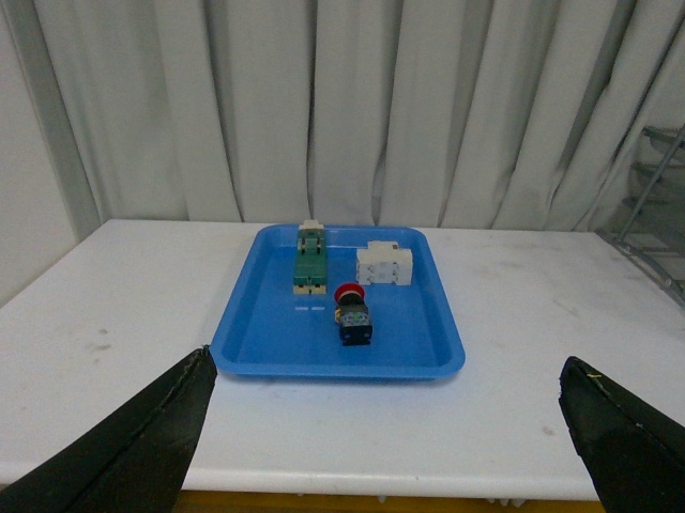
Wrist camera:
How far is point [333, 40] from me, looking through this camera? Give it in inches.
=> 22.2 in
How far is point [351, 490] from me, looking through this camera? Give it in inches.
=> 13.8 in
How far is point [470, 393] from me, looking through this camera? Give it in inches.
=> 16.9 in
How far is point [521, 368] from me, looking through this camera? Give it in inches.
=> 18.2 in
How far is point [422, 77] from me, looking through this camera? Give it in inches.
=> 23.3 in
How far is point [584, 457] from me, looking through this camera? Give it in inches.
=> 3.5 in
